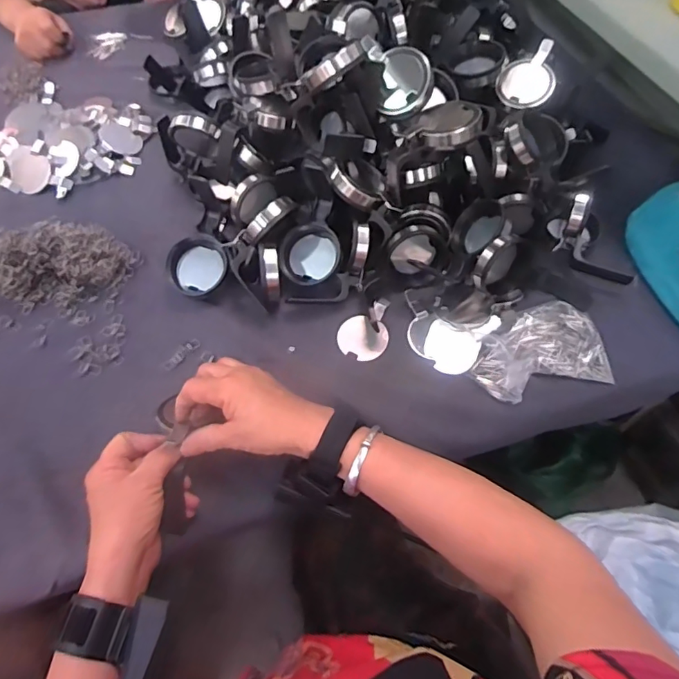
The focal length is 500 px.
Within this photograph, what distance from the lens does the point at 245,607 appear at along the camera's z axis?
812 mm

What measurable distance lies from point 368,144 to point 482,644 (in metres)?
0.54

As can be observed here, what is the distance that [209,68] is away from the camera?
0.69m

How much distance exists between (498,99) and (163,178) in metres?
0.46

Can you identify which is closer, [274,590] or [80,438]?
[80,438]

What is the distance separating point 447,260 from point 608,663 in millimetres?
411

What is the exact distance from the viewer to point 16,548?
44.3 cm

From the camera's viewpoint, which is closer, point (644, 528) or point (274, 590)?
point (644, 528)

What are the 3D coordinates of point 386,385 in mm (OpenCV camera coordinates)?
(51, 50, 549)

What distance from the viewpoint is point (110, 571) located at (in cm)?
37.2

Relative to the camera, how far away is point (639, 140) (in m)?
0.76

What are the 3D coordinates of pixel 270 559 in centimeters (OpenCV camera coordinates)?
(-11.6, 36.6, 84.1)

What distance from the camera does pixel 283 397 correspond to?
0.44m

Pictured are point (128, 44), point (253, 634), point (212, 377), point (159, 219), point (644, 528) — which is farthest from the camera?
point (128, 44)

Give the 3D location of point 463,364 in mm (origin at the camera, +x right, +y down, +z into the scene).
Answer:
(134, 26, 543)

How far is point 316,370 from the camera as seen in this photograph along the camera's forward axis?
0.55 metres

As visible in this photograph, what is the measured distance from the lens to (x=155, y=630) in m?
0.34

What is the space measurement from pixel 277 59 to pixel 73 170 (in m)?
0.33

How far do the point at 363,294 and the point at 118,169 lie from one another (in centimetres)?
39.8

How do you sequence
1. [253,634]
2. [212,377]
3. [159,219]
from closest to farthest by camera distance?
[212,377] < [159,219] < [253,634]

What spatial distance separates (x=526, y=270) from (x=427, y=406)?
0.20 meters

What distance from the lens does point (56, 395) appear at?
0.52m

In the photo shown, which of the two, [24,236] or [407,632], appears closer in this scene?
[407,632]
